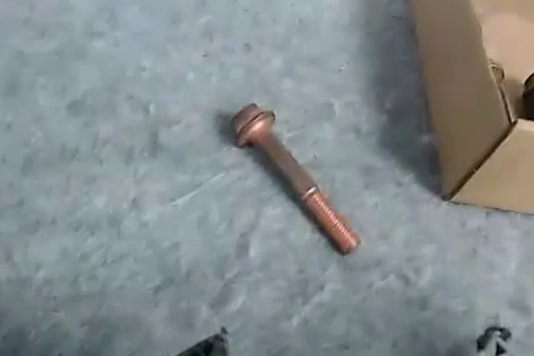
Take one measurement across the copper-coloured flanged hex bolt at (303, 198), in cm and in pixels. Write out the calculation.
Real span ≈ 7.3 cm
Opposite edges: (243, 110), (341, 252)
Span in pixels = √((341 - 243)² + (252 - 110)²) = 173 px
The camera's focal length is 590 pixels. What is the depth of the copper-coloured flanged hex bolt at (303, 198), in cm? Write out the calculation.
Distance = focal length × real span / span in pixels = 590 × 7.3 / 173 = 24.9 cm
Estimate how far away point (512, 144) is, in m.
0.239
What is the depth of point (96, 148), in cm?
24.3
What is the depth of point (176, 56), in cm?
28.2
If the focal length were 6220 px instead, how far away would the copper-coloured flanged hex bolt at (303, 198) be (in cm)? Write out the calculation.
Distance = focal length × real span / span in pixels = 6220 × 7.3 / 173 = 262.5 cm
